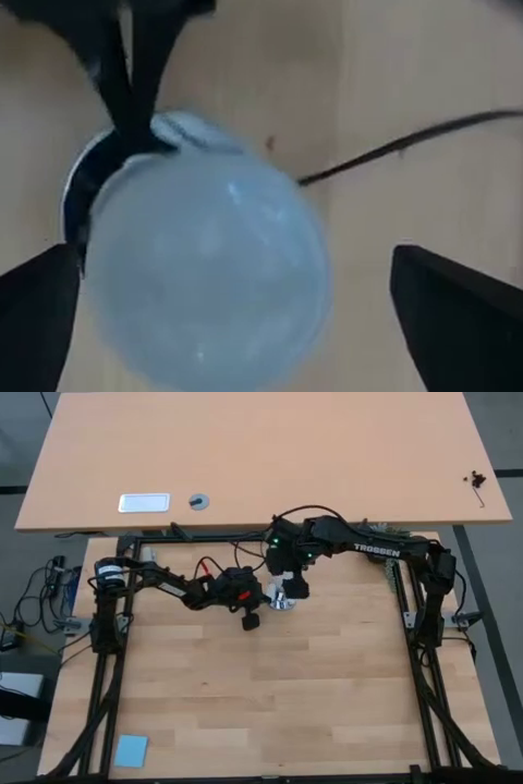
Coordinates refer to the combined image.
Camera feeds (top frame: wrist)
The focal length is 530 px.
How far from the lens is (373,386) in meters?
0.30

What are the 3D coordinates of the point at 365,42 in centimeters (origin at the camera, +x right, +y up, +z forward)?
(5.3, 8.0, 28.5)

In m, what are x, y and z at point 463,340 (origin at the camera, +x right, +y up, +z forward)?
(0.031, -0.023, 0.089)

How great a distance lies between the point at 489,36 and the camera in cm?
30.3

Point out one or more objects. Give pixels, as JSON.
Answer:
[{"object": "lightbulb", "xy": [210, 282]}]

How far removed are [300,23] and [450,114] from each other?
9.5cm

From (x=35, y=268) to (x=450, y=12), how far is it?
27.4 centimetres

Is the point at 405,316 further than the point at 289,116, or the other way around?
the point at 289,116

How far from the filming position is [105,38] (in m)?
0.18

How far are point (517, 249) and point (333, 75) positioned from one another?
0.465 feet

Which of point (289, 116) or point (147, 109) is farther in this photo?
point (289, 116)

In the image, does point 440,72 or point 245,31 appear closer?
point 245,31

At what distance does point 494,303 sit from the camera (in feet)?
0.28

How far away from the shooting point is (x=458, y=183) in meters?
0.30

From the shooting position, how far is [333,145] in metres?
0.28

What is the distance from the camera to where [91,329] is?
0.837ft

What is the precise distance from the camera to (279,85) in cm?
27.3

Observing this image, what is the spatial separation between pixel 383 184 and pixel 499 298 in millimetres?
209
